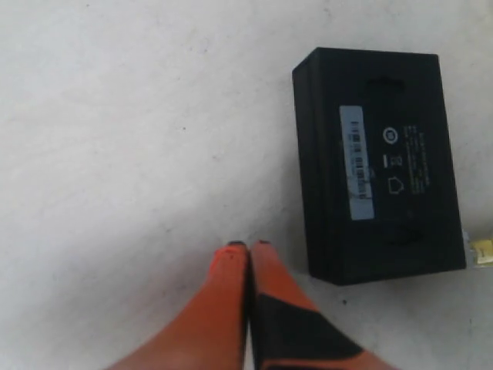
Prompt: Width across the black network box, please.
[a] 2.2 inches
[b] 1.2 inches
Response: [a] 2.2 inches

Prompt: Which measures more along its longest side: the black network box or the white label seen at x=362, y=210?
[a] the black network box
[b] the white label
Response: [a] the black network box

